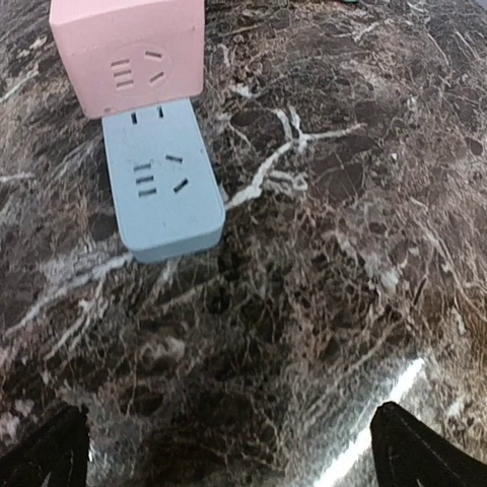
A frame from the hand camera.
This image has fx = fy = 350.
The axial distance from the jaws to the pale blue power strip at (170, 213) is 70 mm.
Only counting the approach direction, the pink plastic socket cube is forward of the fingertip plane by 81 mm.
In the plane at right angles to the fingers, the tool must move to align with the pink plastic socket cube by 41 mm to the left and 108 mm up.
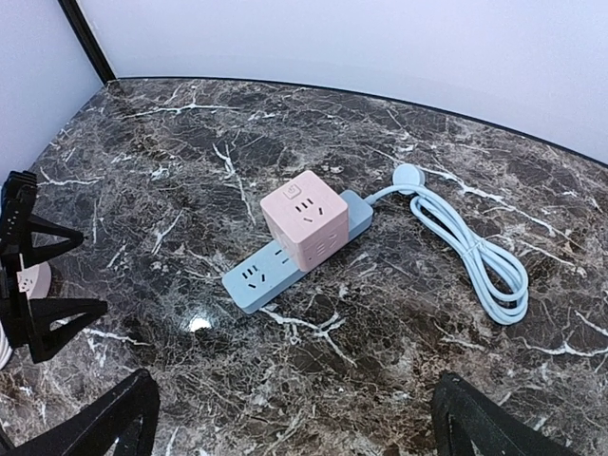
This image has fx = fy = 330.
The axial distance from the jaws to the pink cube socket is 197 mm.
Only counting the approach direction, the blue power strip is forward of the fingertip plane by 210 mm.
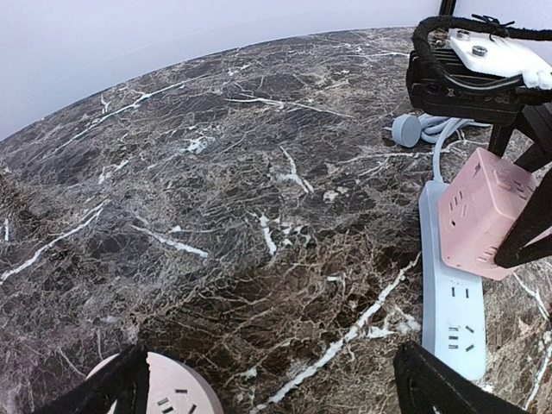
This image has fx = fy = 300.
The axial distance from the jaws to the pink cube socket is 68 mm.
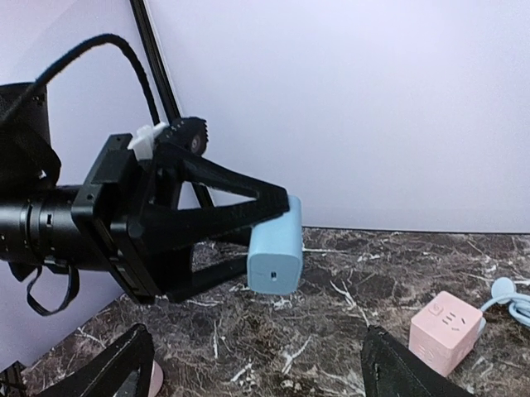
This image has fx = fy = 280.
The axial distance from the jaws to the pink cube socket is 80 mm.
